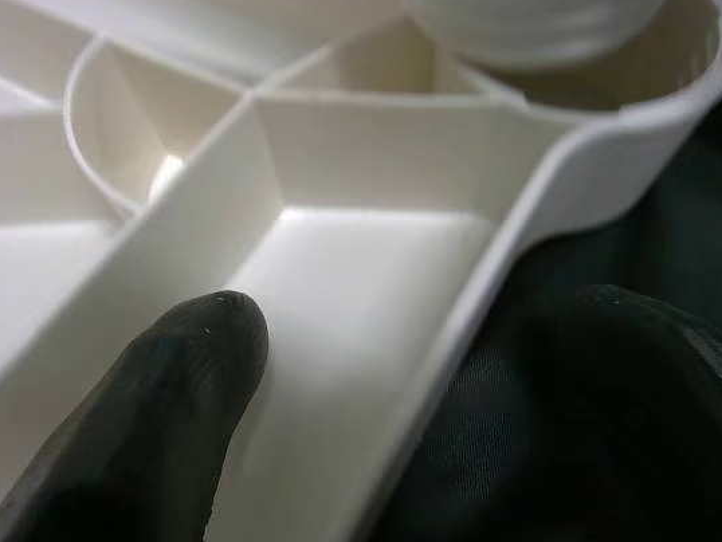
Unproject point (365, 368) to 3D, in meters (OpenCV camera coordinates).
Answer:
(0.001, 0.019, 0.104)

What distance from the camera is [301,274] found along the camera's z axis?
0.397ft

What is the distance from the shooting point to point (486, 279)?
0.085 m

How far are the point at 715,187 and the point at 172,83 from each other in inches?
4.68

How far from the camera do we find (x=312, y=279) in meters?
0.120

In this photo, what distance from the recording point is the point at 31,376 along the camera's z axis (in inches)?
3.19

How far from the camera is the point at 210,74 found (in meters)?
0.123

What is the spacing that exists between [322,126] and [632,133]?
0.057m

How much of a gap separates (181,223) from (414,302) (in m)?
0.048

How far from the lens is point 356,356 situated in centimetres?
10.7

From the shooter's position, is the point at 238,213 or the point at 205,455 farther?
the point at 238,213

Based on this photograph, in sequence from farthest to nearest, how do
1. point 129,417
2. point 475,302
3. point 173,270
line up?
point 173,270
point 475,302
point 129,417

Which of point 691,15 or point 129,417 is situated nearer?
point 129,417

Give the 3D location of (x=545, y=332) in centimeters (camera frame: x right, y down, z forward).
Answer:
(3.5, 1.2, 10.4)

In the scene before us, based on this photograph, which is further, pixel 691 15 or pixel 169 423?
pixel 691 15

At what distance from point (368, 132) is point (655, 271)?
63mm

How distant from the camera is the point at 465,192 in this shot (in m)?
0.116

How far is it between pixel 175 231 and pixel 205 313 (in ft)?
0.086

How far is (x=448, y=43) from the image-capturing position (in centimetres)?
10.2

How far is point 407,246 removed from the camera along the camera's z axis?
0.392 feet

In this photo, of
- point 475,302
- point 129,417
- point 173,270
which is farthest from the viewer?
point 173,270

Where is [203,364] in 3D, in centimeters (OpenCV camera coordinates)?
(-2.1, 1.2, 7.3)

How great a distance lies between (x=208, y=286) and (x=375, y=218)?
0.129 ft
